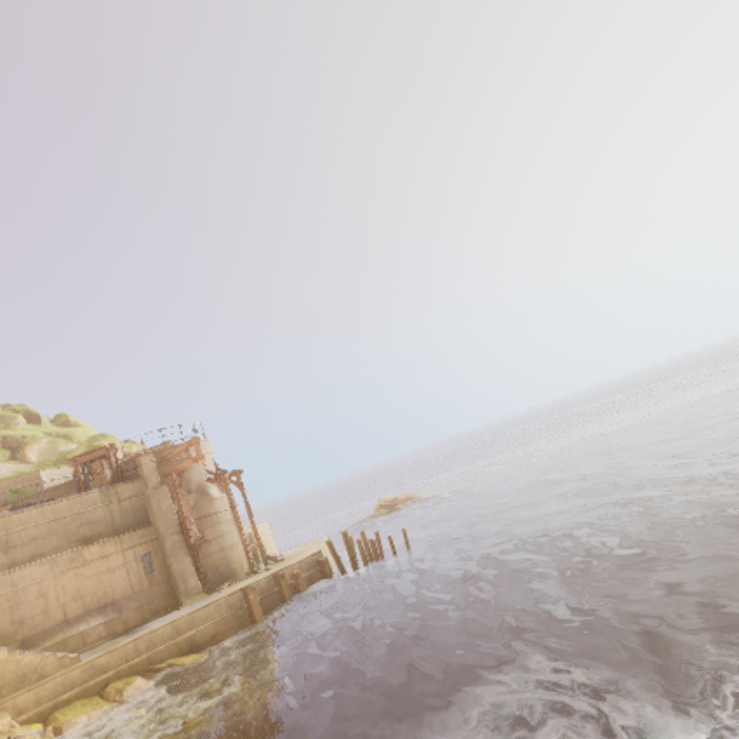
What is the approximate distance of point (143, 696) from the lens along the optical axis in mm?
18554

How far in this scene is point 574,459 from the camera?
50.9 m

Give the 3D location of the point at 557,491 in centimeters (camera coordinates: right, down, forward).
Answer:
(1147, 772, 3737)

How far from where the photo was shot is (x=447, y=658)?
15.6 m

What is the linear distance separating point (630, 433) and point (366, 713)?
162ft

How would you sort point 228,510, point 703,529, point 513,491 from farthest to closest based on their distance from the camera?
point 513,491 > point 228,510 > point 703,529

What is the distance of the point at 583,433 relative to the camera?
249 feet

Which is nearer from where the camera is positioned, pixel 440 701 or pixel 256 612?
pixel 440 701

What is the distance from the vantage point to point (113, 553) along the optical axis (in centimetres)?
2256

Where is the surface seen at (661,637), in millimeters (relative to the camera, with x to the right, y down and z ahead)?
(6131, 5774, 13157)

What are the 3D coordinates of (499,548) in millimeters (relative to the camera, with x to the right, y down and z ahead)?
(5666, 8171, 26624)

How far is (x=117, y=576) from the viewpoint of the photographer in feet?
73.8

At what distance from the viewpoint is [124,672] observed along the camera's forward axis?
19.0 metres

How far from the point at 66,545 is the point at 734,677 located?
2176cm

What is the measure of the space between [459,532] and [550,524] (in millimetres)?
7047

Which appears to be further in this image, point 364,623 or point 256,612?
point 256,612

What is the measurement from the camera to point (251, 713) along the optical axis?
14.7 meters

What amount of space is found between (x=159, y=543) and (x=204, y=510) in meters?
2.60

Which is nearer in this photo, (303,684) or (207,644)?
(303,684)

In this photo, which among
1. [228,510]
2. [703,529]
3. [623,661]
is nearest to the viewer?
[623,661]

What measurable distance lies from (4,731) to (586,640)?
55.2ft

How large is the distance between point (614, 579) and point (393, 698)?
766 centimetres

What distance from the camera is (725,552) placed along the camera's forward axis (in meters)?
17.1
